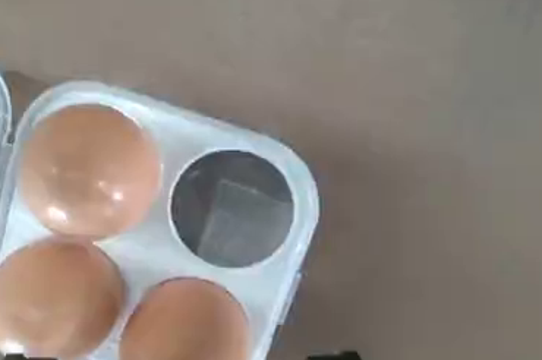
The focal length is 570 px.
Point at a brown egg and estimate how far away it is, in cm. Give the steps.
Position in the image: (185, 335)
Opposite edges: (119, 356), (248, 356)
Apparent size = 248 - 119 = 129 px
Actual size ≈ 4.2 cm
Distance from the camera = focal length * actual size / apparent size = 570 * 4.2 / 129 = 18.6 cm
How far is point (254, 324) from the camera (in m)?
0.19
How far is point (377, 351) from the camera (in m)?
0.23
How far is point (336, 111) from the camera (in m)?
0.21
